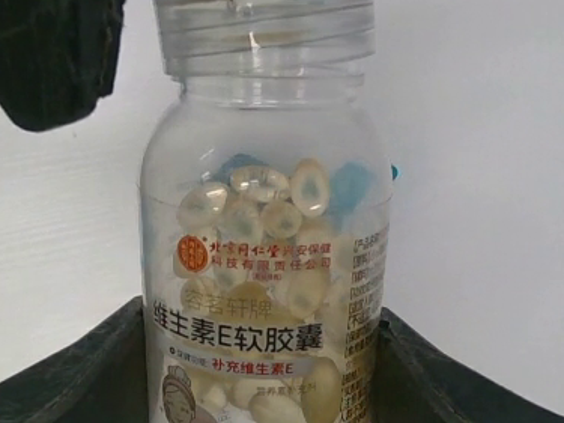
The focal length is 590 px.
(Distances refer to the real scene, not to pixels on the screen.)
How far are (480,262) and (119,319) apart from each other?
0.293 meters

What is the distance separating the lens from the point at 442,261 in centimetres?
36.8

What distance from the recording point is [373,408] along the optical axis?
0.415 ft

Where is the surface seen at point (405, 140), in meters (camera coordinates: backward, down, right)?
(-0.378, -0.044, 0.078)

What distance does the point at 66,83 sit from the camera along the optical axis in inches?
2.88

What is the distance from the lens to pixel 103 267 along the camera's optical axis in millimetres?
341

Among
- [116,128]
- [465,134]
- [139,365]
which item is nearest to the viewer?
[139,365]

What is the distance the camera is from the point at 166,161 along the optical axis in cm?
10.6

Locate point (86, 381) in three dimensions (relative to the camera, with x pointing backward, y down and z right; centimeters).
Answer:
(-9.2, 2.7, -3.1)

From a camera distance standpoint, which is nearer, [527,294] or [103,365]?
[103,365]

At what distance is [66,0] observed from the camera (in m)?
0.066

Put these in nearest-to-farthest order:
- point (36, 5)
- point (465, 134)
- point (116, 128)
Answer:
1. point (36, 5)
2. point (116, 128)
3. point (465, 134)

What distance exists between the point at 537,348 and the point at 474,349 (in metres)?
0.042

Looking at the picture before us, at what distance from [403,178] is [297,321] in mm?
283

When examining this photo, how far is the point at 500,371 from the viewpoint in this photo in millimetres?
361

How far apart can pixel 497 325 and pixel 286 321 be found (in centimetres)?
29.9

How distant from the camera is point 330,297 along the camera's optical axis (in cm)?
10.6

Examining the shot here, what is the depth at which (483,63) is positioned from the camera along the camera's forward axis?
394 mm

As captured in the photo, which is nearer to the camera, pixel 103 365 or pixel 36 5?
pixel 36 5

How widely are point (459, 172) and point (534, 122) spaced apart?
0.064 m

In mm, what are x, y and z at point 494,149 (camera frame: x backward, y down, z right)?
(-385, -39, 137)

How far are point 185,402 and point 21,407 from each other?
3.6cm

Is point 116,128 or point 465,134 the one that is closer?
point 116,128
